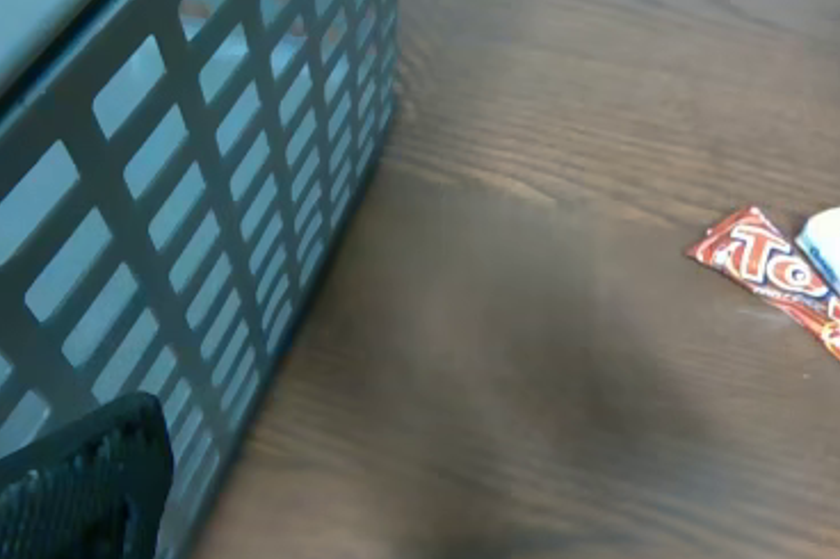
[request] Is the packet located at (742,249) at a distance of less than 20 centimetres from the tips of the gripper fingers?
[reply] no
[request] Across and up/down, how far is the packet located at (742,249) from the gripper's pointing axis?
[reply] right by 12.6 centimetres, down by 14.6 centimetres
